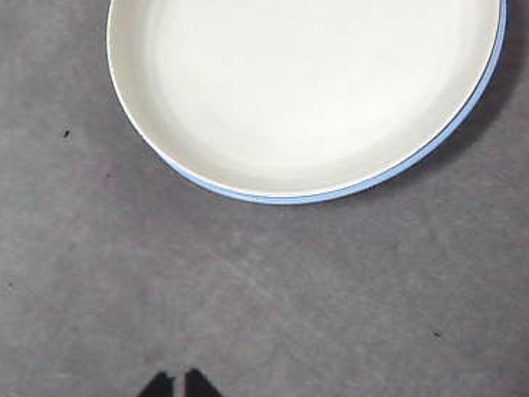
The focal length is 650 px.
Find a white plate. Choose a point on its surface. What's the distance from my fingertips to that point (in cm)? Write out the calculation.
Where the fingertips would meet: pixel (180, 392), depth: about 12.3 cm
White plate: pixel (302, 40), depth: about 36.5 cm
Ahead = object depth - fingertip depth = 36.5 - 12.3 = 24.2 cm
Right of the fingertips: about 7.0 cm
Down from the fingertips: about -14.0 cm
Distance = sqrt(ahead^2 + right^2 + down^2) = sqrt(24.2^2 + 7.0^2 + (-14.0)^2) = 28.8 cm
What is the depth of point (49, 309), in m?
0.373
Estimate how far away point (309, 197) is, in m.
0.322
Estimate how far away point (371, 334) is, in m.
0.313
